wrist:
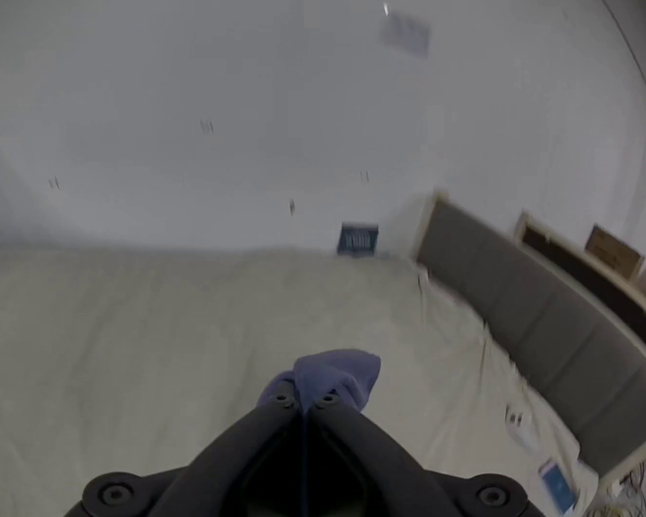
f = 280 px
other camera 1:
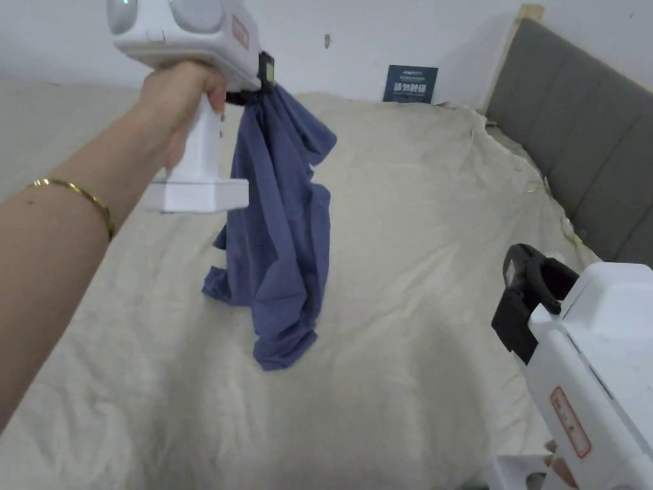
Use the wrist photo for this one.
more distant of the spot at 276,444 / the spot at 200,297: spot at 200,297
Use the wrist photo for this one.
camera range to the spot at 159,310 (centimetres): 69.3
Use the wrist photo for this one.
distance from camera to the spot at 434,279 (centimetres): 109.2
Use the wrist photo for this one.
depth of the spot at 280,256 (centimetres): 108.1
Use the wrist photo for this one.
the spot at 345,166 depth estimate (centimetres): 105.9
